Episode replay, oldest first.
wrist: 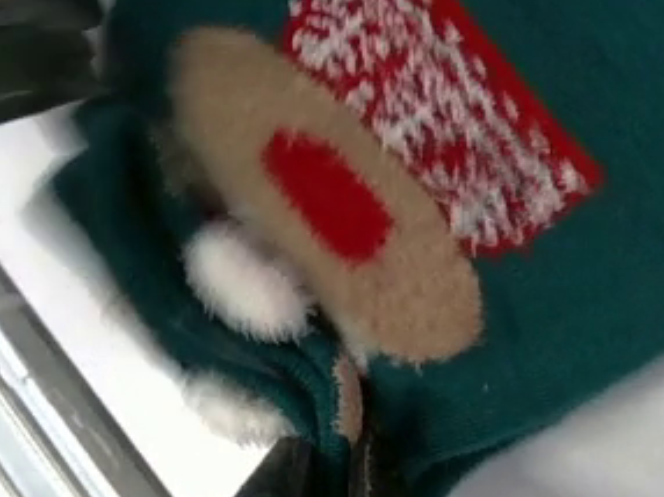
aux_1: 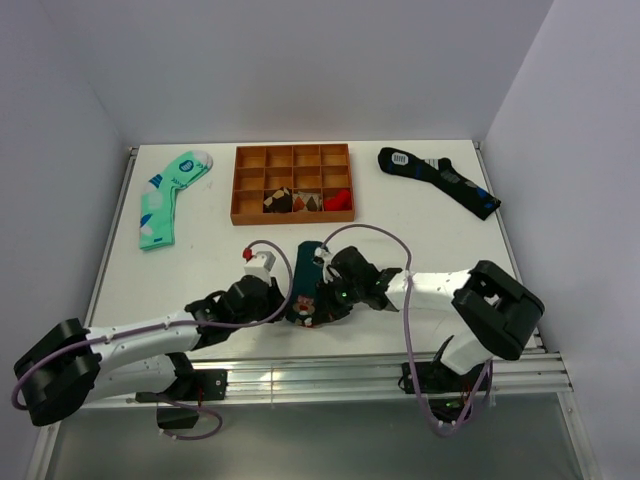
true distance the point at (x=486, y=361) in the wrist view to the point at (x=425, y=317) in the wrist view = 1 cm
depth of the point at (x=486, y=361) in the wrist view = 13 cm
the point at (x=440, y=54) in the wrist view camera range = 12 cm
